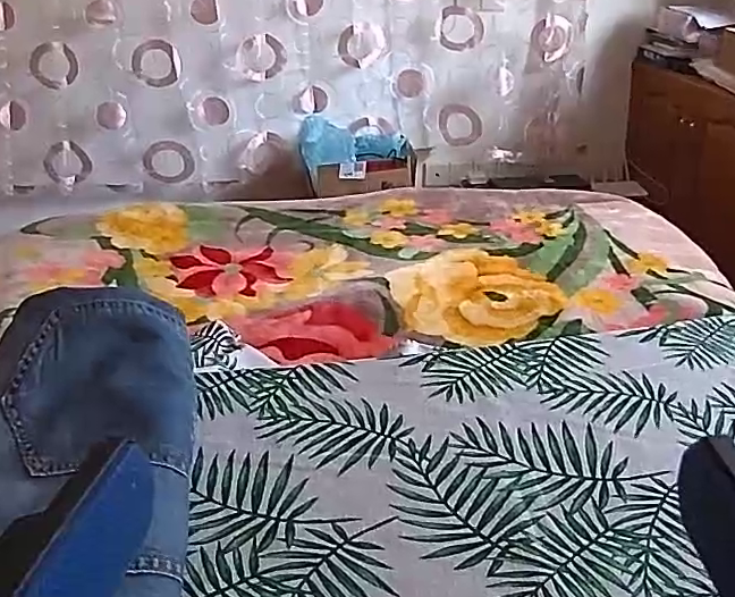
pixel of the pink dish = no pink dish visible
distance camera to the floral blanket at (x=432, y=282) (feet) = 3.9
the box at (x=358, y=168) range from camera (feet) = 6.6
